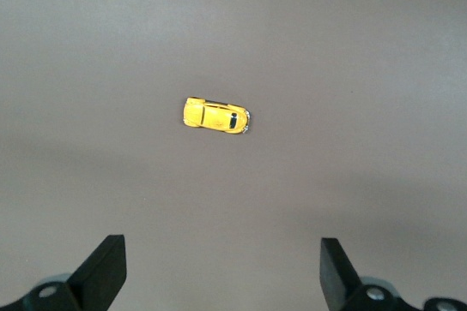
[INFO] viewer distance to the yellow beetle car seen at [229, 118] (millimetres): 532
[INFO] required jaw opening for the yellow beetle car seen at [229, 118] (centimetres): 4.2
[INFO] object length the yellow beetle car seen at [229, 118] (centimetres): 10.8
